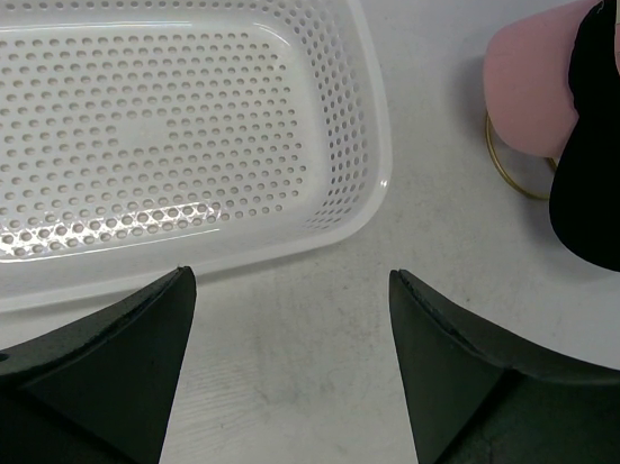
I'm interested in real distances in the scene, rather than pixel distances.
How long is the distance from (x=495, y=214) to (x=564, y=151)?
103 mm

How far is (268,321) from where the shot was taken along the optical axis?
38.4 cm

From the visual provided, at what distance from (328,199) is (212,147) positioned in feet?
0.360

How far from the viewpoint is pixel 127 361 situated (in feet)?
0.313

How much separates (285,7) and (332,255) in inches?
8.81

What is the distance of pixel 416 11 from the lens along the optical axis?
0.466 meters

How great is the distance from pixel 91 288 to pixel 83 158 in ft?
0.425

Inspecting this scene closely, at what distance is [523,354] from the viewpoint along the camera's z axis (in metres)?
0.079

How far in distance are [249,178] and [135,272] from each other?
0.454ft

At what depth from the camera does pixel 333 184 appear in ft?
1.272

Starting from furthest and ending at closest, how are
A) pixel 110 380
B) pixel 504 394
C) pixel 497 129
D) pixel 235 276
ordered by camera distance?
pixel 497 129 → pixel 235 276 → pixel 110 380 → pixel 504 394

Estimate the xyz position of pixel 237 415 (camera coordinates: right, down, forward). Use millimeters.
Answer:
(-60, 153, 369)

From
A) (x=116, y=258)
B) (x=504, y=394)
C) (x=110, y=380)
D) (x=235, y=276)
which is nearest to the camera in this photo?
(x=504, y=394)

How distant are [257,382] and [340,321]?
3.57 inches

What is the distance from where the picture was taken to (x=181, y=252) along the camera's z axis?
0.341m

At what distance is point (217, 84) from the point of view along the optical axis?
1.262ft

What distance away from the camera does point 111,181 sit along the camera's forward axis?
35.2cm

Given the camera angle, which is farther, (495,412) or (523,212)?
(523,212)

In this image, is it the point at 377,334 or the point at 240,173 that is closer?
the point at 240,173

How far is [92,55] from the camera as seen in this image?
352mm

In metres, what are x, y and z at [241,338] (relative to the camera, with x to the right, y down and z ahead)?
(-0.058, 0.090, 0.375)

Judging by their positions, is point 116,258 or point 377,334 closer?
point 116,258

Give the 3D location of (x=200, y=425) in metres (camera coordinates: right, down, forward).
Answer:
(-0.089, 0.157, 0.358)
